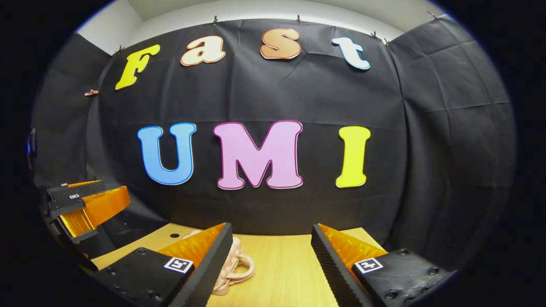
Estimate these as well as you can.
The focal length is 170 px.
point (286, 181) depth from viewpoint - 654 millimeters
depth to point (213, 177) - 652 millimeters
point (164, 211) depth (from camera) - 687 millimeters
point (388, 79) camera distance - 685 millimeters
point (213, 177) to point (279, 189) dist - 279 millimeters
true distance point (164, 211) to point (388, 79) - 1502 millimeters
